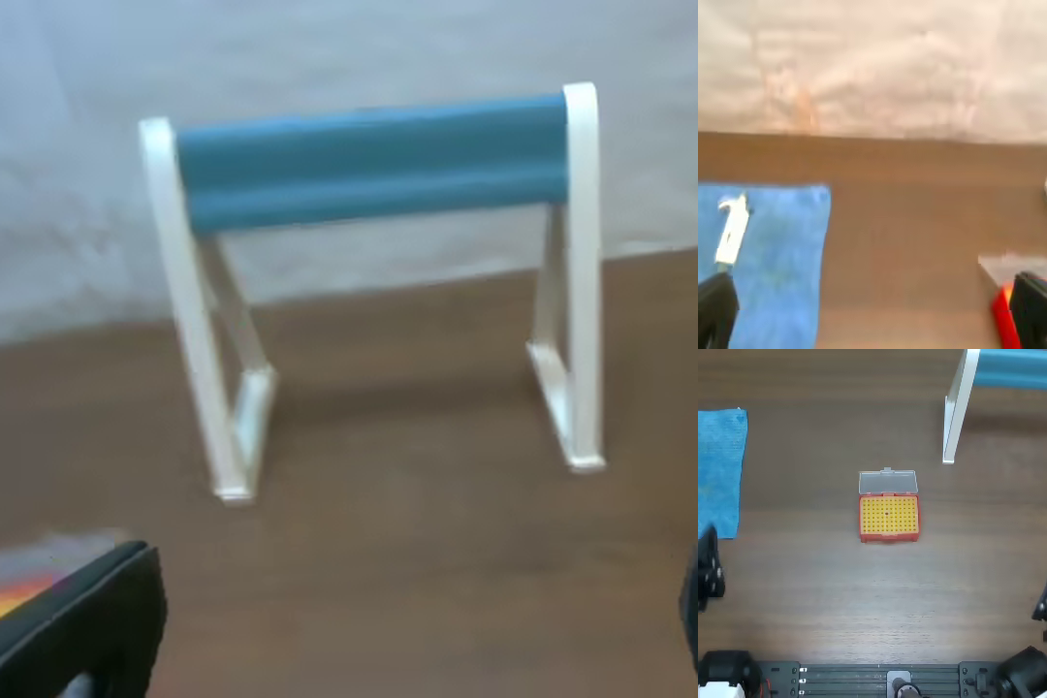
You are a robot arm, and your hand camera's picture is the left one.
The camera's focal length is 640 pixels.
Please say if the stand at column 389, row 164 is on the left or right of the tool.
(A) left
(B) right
A
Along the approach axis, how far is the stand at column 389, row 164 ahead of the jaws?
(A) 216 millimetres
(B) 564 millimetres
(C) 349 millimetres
C
